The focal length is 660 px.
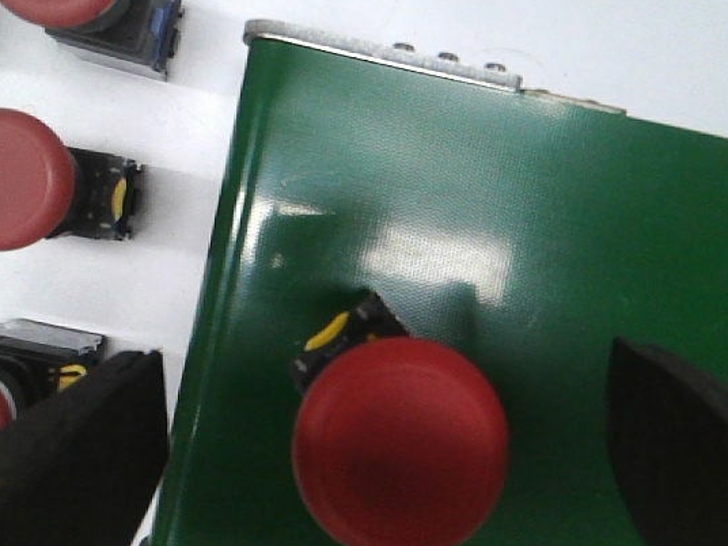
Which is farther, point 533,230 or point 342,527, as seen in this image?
point 533,230

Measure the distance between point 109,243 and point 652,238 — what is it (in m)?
0.191

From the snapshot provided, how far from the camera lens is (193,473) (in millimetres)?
191

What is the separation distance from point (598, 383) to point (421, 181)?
0.079 m

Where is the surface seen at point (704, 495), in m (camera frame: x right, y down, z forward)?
(0.043, 0.028, 0.084)

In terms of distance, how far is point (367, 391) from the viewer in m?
0.120

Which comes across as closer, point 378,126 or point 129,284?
point 378,126

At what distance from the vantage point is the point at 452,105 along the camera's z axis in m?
0.189

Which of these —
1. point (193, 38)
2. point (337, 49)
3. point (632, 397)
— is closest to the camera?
point (632, 397)

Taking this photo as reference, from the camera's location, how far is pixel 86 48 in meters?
0.225

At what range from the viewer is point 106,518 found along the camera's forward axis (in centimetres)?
9.1

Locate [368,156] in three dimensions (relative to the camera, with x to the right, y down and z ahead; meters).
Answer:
(0.001, -0.033, 0.189)

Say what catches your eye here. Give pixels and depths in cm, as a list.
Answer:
- red button (399, 448): 12.0 cm
- green belt (603, 256): 19.4 cm

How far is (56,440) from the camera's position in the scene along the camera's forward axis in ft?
0.260

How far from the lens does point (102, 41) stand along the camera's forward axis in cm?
21.5

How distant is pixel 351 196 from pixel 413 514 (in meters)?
0.096

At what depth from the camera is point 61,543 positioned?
0.261 feet

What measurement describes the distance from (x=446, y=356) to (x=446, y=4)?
0.593ft
